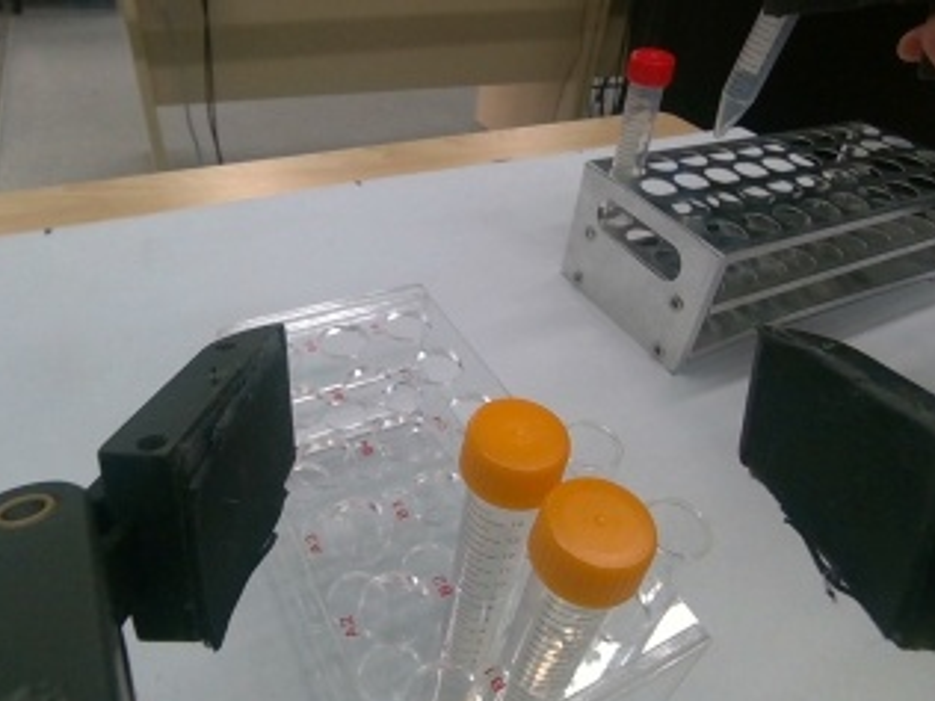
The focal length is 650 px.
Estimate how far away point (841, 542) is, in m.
0.080
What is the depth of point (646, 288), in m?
0.332
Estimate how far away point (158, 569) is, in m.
0.067
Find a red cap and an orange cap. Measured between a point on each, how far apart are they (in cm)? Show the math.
Red cap: pixel (649, 66), depth ≈ 30.3 cm
Orange cap: pixel (593, 530), depth ≈ 10.9 cm
Offset in the image plane ≈ 18.1 cm
Depth offset = 30.3 - 10.9 = 19.4 cm
Distance = √(offset in the image plane² + depth offset²) = √(18.1² + 19.4²) = 26.5 cm
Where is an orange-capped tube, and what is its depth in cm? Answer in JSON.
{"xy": [516, 448], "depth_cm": 12.3}
